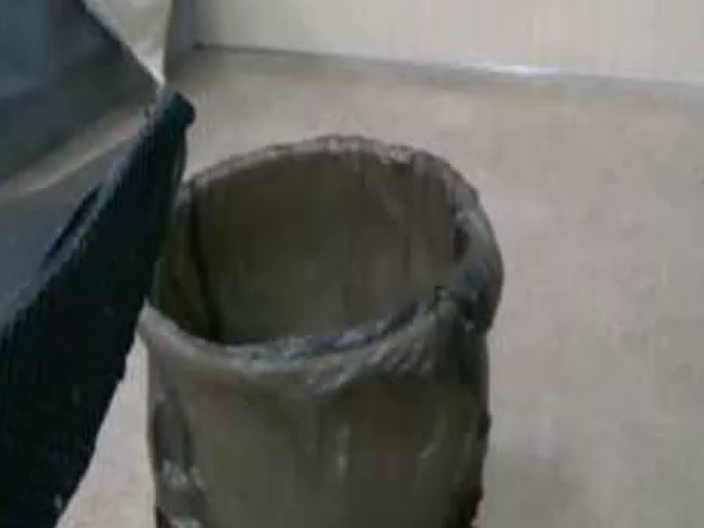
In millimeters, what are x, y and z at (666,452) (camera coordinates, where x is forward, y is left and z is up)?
(705, -305, -138)

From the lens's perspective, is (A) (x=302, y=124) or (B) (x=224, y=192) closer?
(B) (x=224, y=192)

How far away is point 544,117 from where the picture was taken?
1330mm

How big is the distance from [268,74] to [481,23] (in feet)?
1.500

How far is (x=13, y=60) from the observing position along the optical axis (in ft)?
4.002

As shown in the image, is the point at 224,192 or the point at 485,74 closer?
the point at 224,192

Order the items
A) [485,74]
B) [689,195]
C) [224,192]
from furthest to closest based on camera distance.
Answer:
[485,74]
[689,195]
[224,192]

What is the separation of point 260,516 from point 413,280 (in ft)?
0.682

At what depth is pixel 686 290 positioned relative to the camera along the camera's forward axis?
2.954 ft

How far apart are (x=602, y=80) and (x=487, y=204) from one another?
48.4 cm

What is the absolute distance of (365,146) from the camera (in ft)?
2.048

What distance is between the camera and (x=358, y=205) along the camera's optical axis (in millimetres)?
640

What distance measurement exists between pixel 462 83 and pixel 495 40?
100 millimetres

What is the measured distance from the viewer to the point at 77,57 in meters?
1.336

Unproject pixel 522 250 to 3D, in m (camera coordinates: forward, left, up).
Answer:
(1.005, -0.235, 0.013)

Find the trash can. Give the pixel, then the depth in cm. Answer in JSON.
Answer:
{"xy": [320, 381], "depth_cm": 41.1}

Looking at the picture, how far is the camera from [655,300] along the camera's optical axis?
2.924ft

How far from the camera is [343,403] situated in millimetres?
418
